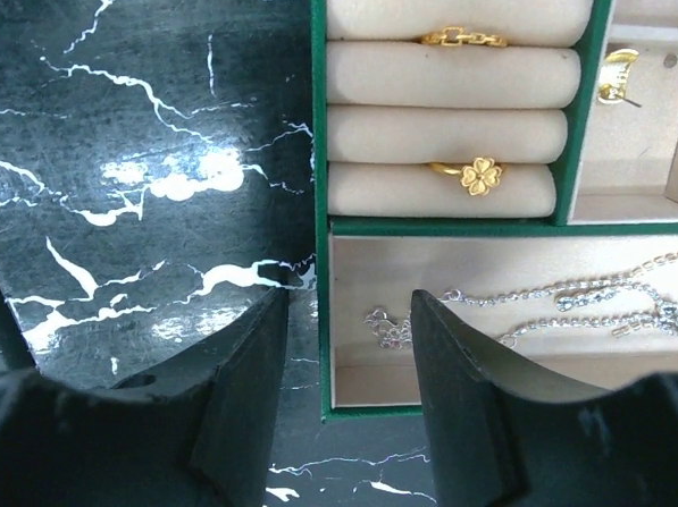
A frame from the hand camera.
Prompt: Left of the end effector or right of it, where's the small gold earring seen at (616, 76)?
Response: right

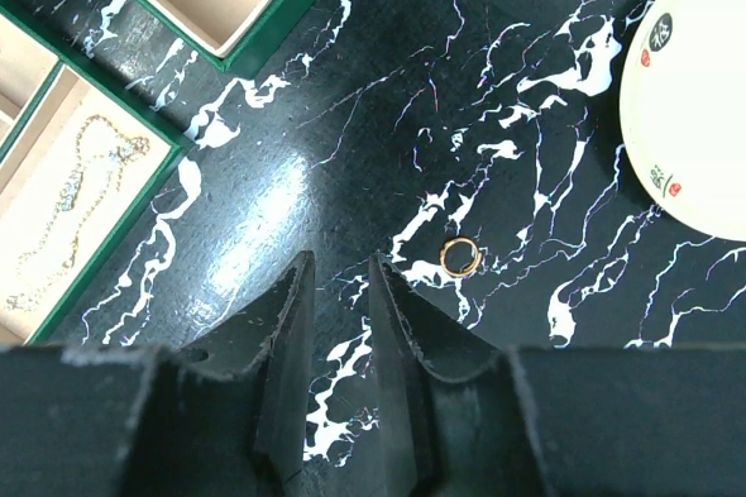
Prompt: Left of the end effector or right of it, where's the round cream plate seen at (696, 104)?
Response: right

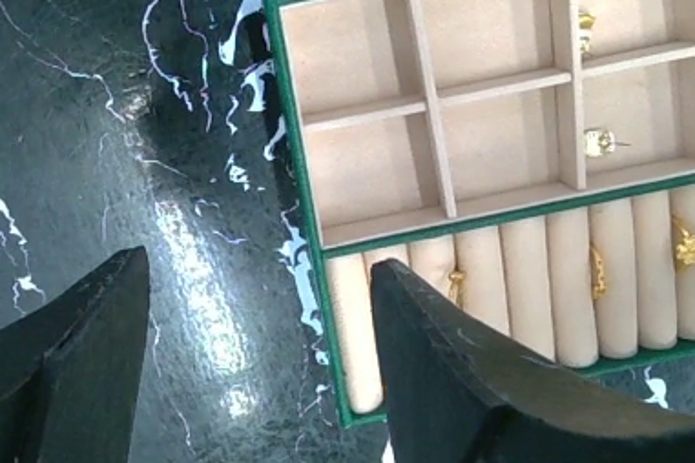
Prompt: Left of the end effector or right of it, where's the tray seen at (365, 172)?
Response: right

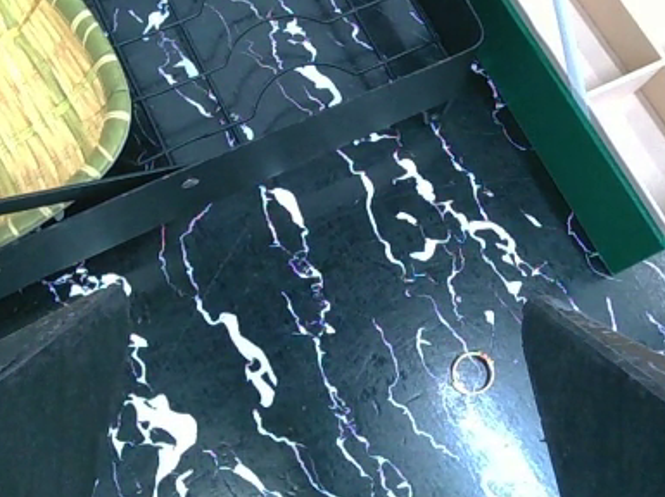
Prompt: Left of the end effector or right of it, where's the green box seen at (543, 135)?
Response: right

